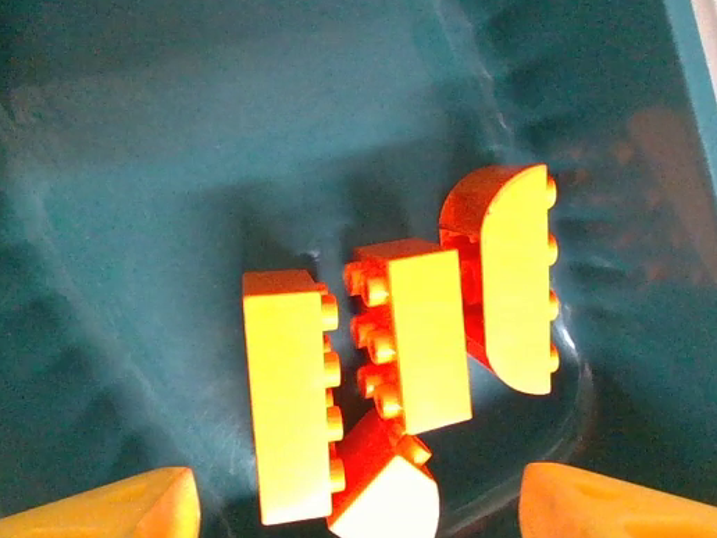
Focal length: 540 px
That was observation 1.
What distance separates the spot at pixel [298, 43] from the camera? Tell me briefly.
Roughly 6.0 inches.
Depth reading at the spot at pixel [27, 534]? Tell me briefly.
Close to 2.6 inches.
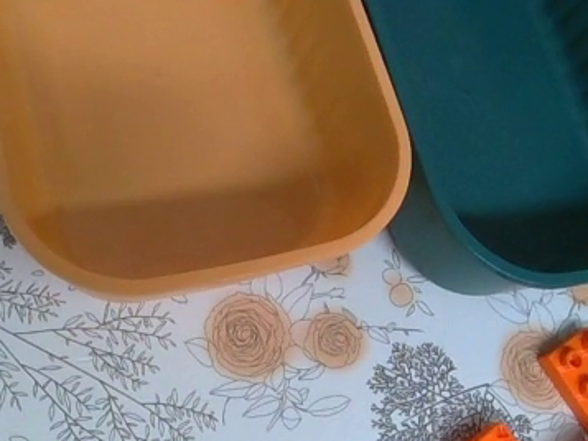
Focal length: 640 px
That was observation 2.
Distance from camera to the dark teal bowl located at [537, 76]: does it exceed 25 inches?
no
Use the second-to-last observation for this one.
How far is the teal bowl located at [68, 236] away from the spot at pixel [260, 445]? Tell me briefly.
Somewhere around 3.1 inches.
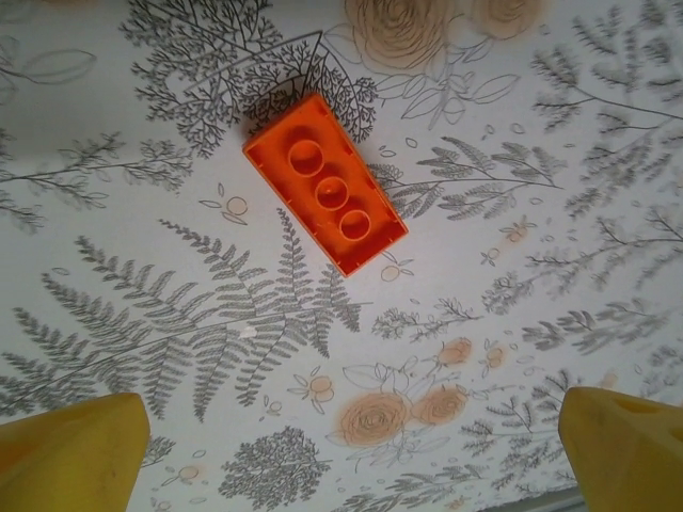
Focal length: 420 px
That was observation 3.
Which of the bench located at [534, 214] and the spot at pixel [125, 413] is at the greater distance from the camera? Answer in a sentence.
It would be the bench located at [534, 214].
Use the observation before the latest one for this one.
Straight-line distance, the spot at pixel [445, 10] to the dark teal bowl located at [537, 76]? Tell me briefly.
Estimated: 2.6 inches.
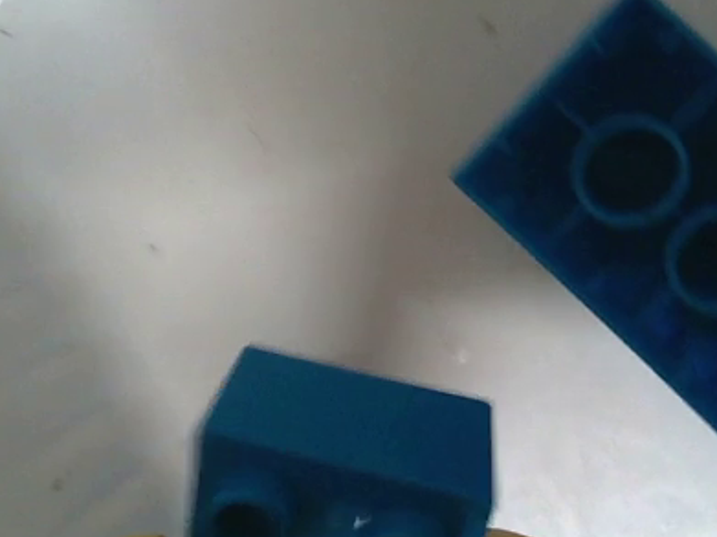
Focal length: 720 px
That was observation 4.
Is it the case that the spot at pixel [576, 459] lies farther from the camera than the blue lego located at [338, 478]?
yes
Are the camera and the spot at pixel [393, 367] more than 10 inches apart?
no
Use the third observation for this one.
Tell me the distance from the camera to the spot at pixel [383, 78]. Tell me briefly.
Around 5.9 inches.
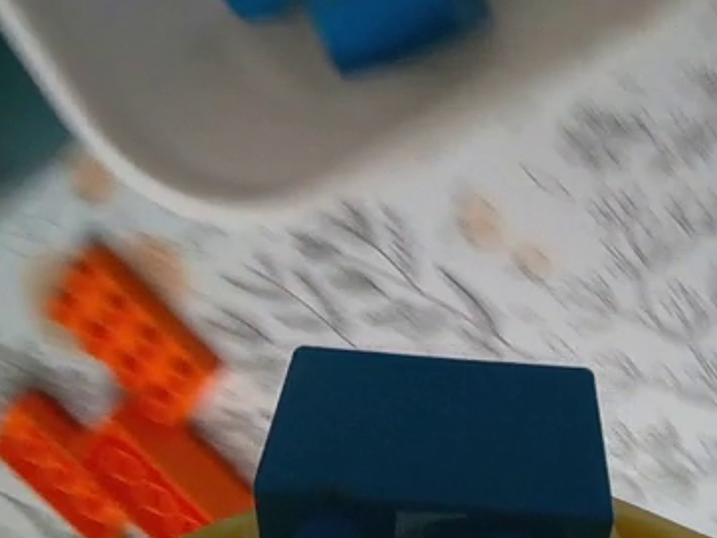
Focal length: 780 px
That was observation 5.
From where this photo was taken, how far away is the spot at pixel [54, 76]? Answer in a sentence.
It's about 6.8 inches away.
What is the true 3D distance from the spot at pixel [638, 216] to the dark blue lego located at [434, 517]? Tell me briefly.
Looks like 5.8 inches.
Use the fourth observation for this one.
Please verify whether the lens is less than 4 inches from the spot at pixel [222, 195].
no
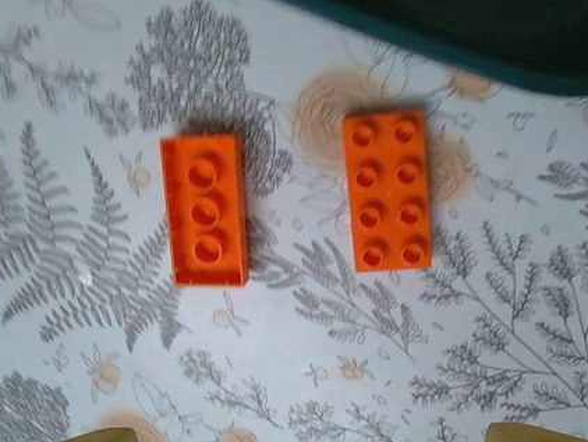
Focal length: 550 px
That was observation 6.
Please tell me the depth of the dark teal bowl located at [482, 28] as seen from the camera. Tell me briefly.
Depth: 8.0 inches.
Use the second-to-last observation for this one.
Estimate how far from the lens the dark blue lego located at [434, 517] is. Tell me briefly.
Roughly 2.7 inches.
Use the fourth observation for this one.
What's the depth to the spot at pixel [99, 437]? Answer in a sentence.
I'd estimate 5.5 inches.
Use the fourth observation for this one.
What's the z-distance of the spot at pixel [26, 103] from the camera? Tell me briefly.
Estimated at 5.5 inches.
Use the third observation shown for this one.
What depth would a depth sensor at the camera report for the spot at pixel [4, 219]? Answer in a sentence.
It's 5.5 inches away.
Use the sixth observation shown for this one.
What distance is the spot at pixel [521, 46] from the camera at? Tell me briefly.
Close to 7.9 inches.
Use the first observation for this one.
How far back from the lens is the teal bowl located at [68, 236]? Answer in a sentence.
It's 5.8 inches away.
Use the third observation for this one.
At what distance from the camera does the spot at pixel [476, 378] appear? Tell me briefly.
About 9.2 inches from the camera.
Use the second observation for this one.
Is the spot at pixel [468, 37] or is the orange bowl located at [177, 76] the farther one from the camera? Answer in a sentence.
I think the spot at pixel [468, 37].
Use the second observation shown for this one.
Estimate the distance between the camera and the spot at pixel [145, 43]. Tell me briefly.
Around 12.9 inches.
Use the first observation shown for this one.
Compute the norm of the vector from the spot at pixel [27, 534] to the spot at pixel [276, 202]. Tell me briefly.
approx 4.3 inches
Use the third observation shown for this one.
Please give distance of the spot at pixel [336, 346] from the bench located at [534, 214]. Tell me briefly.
Looks like 4.4 inches.
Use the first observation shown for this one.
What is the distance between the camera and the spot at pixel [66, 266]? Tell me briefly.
Estimated at 5.8 inches.
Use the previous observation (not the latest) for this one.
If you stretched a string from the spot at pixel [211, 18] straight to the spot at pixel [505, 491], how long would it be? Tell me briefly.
Approximately 7.1 inches.
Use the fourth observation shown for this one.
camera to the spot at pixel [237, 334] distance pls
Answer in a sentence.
It's about 5.6 inches away.
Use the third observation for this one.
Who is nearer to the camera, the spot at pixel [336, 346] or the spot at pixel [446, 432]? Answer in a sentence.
I'd say the spot at pixel [336, 346].
